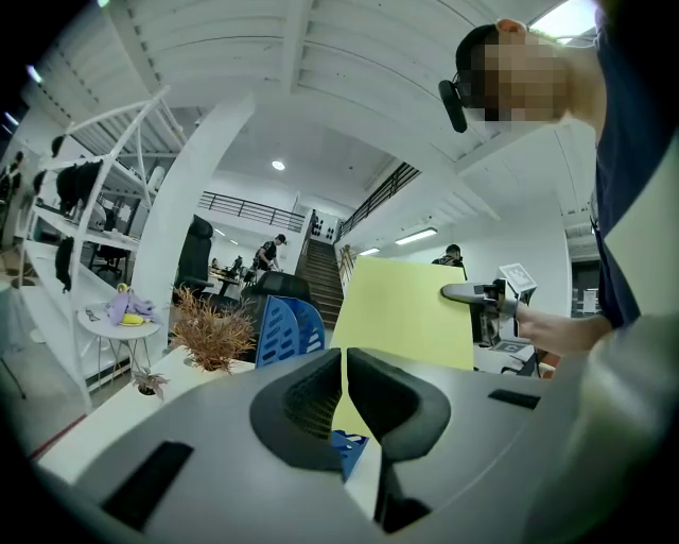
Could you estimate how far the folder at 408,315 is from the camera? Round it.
Roughly 0.25 metres
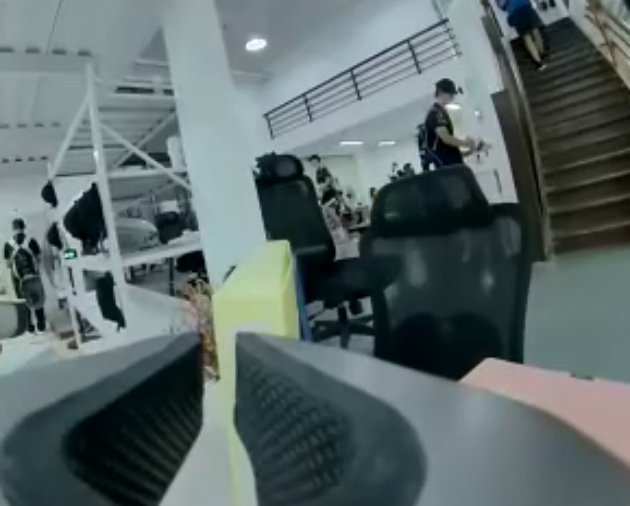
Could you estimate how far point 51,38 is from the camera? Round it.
Roughly 1.63 metres
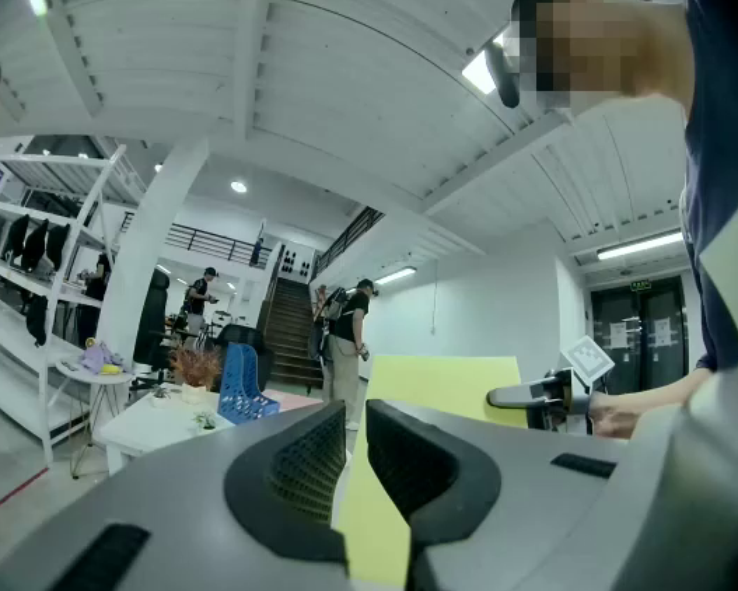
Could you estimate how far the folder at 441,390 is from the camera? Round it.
Roughly 0.29 metres
